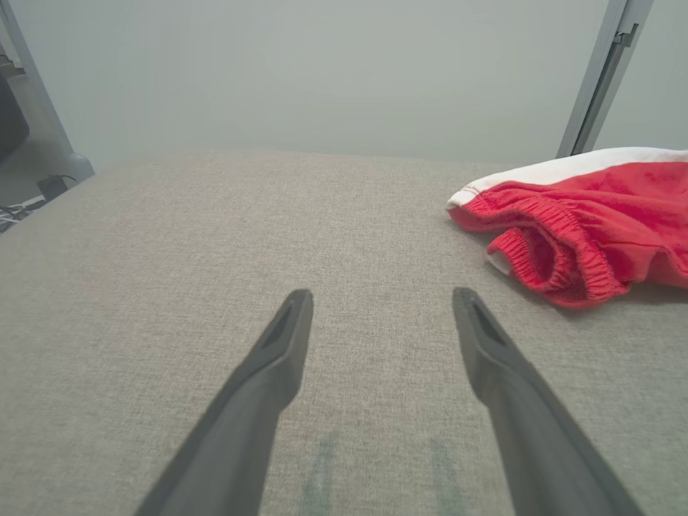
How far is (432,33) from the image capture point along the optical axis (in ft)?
1.83

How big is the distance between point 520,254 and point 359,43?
1.708 ft

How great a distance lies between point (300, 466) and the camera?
0.467 feet

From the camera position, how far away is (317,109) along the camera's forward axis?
2.137ft

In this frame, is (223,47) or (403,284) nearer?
(403,284)

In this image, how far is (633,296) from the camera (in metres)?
0.20

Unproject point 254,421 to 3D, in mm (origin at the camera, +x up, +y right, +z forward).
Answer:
(-32, -17, 69)

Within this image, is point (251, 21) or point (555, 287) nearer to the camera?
point (555, 287)

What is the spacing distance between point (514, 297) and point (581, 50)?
22.58 inches

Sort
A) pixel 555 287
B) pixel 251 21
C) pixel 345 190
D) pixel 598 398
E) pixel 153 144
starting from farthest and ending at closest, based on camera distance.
pixel 153 144 > pixel 251 21 > pixel 345 190 > pixel 555 287 > pixel 598 398

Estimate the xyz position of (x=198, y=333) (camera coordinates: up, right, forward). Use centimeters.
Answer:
(-4.1, -7.8, 19.9)

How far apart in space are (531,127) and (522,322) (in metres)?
0.56

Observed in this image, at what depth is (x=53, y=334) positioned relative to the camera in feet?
0.68

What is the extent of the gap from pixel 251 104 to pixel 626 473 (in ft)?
2.31

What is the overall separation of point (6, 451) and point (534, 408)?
0.703ft

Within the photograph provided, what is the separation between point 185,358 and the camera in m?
0.19

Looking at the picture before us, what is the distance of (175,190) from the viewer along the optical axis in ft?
1.12

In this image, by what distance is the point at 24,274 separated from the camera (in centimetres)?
25.5

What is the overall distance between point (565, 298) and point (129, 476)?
0.23 metres

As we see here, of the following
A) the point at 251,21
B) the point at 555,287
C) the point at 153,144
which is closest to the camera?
the point at 555,287

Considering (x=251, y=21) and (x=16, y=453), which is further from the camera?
(x=251, y=21)

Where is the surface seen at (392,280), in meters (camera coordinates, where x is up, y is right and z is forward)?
(-0.014, 0.031, 0.221)

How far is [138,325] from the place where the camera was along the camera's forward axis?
0.680ft
